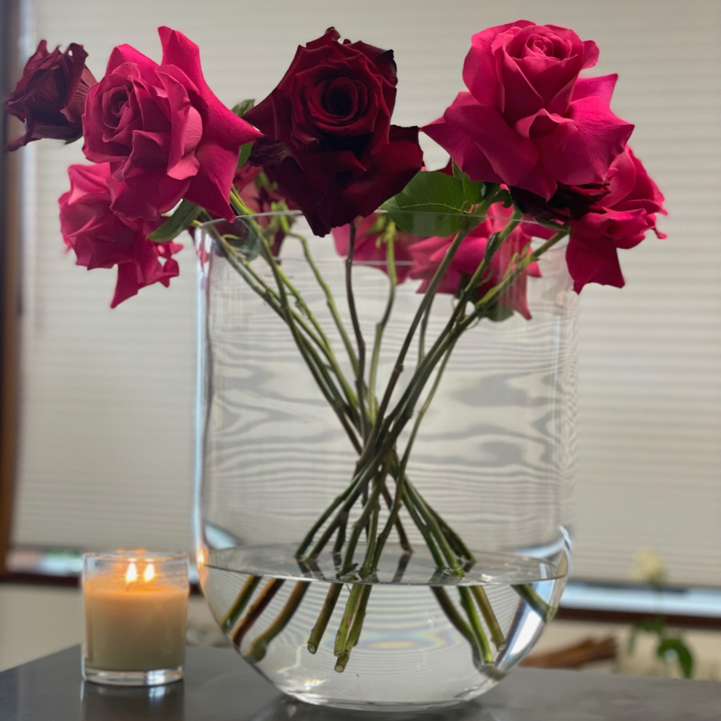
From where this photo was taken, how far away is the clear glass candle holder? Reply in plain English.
That's 1012 mm.
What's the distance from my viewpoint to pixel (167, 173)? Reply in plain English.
About 808 mm from the camera.
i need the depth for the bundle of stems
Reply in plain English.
Approximately 923 mm.
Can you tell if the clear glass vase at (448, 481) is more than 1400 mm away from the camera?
no
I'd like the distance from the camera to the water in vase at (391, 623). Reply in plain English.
The camera is 888 mm from the water in vase at (391, 623).
